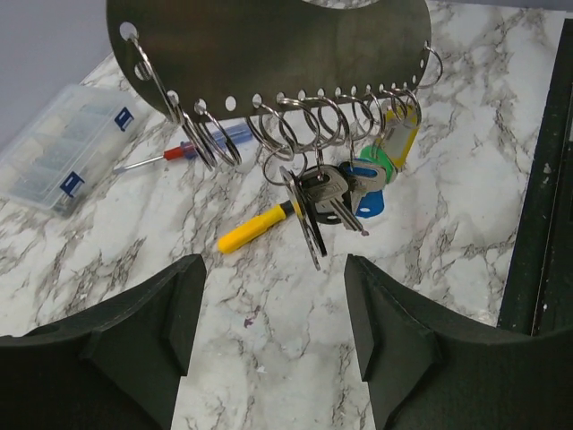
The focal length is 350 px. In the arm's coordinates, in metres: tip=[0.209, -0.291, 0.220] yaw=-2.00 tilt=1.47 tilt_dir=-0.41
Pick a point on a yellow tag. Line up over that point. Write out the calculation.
Yellow tag: pixel (398, 138)
Where the gripper would land: (319, 365)
Offset right in the picture: about 0.066 m
Offset up in the picture: about 0.079 m
Picture right, in the arm's axes = (cos(yaw), sin(yaw)) = (cos(-2.00), sin(-2.00)) = (-0.416, -0.909)
Picture up, in the arm's axes = (-sin(yaw), cos(yaw)) = (0.909, -0.416)
Move = offset right * picture right + offset up * picture up = 0.066 * (-0.416, -0.909) + 0.079 * (0.909, -0.416) = (0.044, -0.093) m
Goal = tip + move = (0.209, -0.291) + (0.044, -0.093) = (0.253, -0.384) m
Distance to move = sqrt(0.044^2 + (-0.093)^2) = 0.103 m
Lined up already (within 0.02 m)? 0.103 >= 0.02, so no
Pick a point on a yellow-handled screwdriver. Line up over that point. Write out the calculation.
Yellow-handled screwdriver: pixel (247, 232)
Where the gripper would land: (319, 365)
Offset right in the picture: about -0.070 m
Offset up in the picture: about 0.135 m
Picture right, in the arm's axes = (cos(yaw), sin(yaw)) = (cos(-2.00), sin(-2.00)) = (-0.416, -0.909)
Picture up, in the arm's axes = (-sin(yaw), cos(yaw)) = (0.909, -0.416)
Move = offset right * picture right + offset up * picture up = -0.070 * (-0.416, -0.909) + 0.135 * (0.909, -0.416) = (0.152, 0.007) m
Goal = tip + move = (0.209, -0.291) + (0.152, 0.007) = (0.361, -0.284) m
Distance to move = sqrt(0.152^2 + 0.007^2) = 0.152 m
Lined up already (within 0.02 m)? 0.152 >= 0.02, so no
